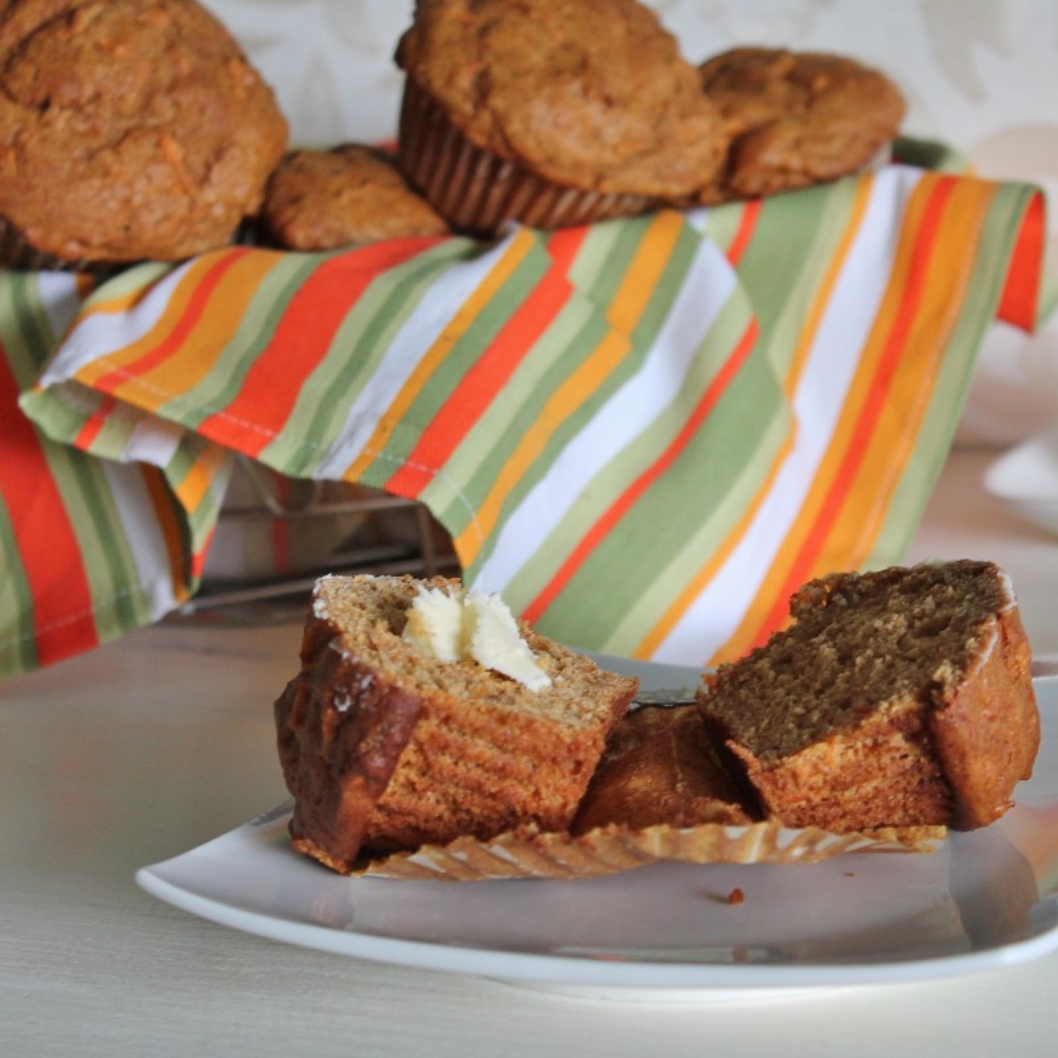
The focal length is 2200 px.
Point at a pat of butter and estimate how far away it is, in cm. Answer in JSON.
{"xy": [472, 634], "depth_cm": 43.7}
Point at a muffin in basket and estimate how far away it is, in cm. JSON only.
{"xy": [796, 119], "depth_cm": 65.1}
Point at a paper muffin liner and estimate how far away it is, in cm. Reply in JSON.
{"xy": [639, 851], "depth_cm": 40.7}
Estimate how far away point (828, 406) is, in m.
0.677
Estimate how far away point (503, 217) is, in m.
0.637
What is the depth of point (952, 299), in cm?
67.7
